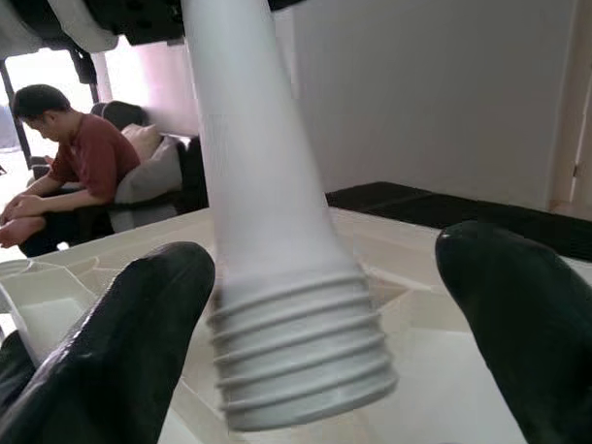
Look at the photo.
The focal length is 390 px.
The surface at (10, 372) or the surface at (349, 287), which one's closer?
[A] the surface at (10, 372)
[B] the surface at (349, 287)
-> [B] the surface at (349, 287)
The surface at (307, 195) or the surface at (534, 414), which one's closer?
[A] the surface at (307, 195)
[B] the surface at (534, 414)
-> [B] the surface at (534, 414)
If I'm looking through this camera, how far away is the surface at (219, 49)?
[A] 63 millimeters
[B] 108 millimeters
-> [B] 108 millimeters
